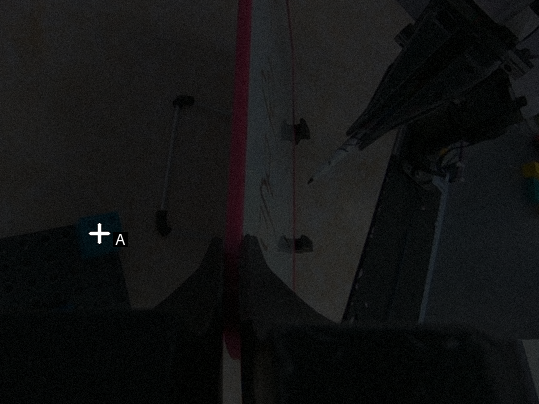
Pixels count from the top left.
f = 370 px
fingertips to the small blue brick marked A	18.6 centimetres
